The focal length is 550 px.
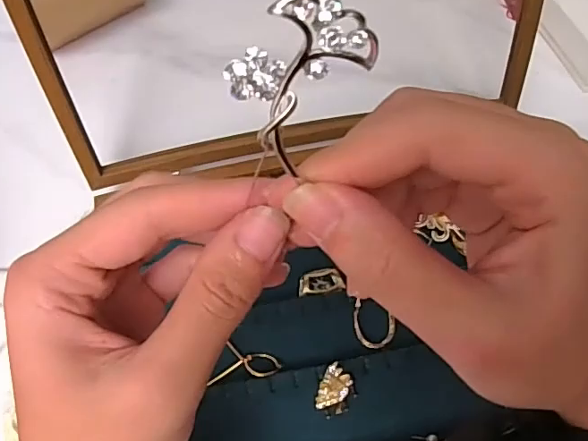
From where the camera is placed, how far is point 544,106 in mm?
514

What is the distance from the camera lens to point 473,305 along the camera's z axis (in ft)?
0.446

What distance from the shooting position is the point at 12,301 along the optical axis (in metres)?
0.148

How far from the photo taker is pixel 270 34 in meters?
0.530

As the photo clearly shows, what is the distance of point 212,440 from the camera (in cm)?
33.3
